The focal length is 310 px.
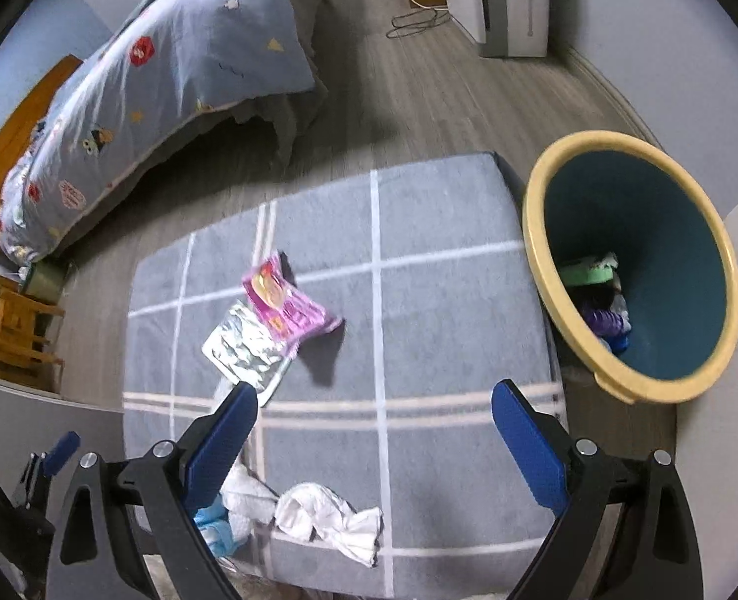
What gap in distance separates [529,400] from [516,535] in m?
0.111

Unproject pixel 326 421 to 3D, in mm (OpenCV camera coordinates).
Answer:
(-35, 99, 234)

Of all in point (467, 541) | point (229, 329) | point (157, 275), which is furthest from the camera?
point (157, 275)

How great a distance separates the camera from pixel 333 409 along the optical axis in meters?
0.236

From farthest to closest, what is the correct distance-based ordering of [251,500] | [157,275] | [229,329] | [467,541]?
1. [157,275]
2. [229,329]
3. [251,500]
4. [467,541]

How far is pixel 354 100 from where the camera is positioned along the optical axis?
27.52 inches

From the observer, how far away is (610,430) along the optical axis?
0.330m

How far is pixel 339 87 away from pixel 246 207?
18.27 inches

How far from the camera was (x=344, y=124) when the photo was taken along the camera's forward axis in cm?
67.1

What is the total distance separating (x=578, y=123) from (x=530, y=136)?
0.524ft

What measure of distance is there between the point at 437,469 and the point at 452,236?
0.189 m

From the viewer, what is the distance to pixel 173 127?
1.772ft

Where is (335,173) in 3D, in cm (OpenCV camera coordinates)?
(-7.3, -27.4, 62.0)

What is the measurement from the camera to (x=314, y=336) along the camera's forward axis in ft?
0.851

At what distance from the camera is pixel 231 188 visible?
2.327ft

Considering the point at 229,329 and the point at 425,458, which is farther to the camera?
the point at 229,329

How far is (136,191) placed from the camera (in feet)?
2.986

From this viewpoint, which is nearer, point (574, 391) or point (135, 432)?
point (135, 432)

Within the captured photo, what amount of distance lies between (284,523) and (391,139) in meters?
0.696

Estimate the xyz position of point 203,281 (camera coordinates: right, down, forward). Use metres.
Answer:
(-0.195, -0.022, 0.320)

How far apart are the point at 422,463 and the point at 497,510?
0.071 meters

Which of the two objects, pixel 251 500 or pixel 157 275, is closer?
pixel 251 500

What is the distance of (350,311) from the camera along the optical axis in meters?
0.257
